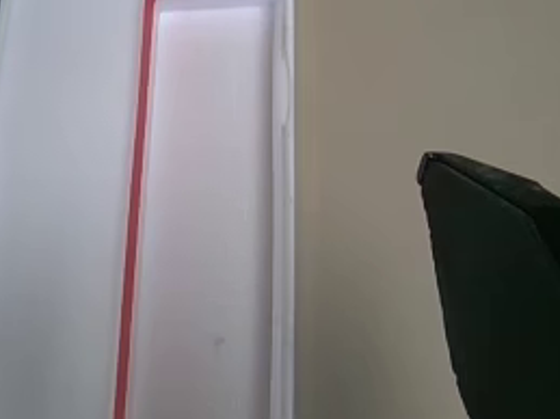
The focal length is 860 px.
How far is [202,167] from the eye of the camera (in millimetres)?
218

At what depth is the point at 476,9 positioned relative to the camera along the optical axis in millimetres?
230

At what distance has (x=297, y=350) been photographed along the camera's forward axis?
20.3cm

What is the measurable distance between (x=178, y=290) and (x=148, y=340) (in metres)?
0.014

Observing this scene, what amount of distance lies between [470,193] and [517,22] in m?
0.128

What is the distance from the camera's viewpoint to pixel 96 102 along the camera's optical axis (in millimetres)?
225

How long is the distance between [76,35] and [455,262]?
0.491 feet

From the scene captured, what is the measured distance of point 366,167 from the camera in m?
0.217

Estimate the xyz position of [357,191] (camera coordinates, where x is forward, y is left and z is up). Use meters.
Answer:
(0.216, -0.018, 0.005)

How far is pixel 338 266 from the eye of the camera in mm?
209

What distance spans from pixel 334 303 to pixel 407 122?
0.050m

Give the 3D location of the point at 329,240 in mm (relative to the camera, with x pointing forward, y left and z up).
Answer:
(212, -11, -7)

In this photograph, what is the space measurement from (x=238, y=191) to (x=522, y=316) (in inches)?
4.77

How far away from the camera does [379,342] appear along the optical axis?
0.203m

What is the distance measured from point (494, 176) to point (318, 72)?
119mm

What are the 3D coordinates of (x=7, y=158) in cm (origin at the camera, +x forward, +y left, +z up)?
(21.9, 7.2, 1.3)

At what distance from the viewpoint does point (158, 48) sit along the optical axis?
0.756 feet

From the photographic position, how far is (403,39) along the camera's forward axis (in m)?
0.229
